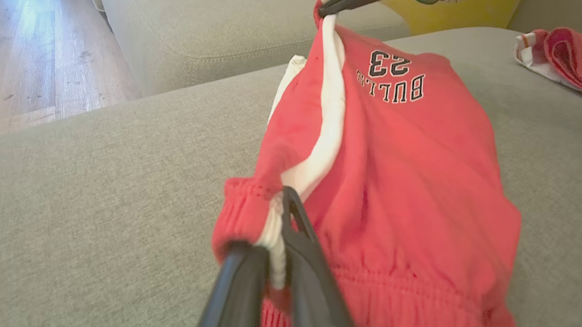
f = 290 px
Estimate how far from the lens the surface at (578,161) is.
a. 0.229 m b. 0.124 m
a

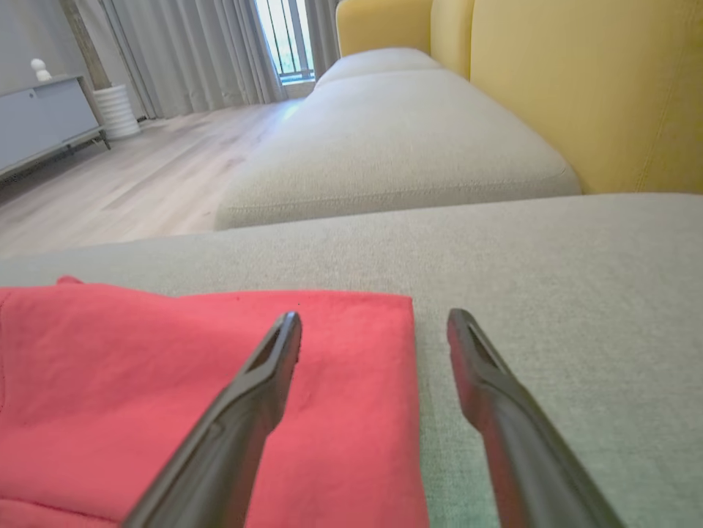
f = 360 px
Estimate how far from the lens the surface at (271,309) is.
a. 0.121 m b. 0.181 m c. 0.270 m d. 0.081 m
b

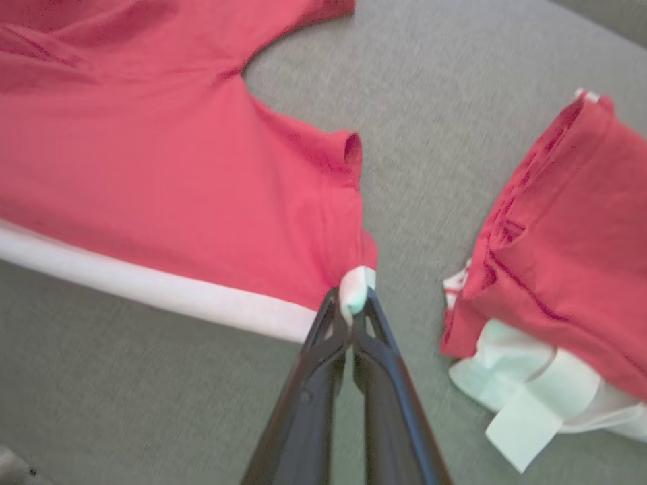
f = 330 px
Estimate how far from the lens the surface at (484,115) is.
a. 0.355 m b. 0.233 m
b

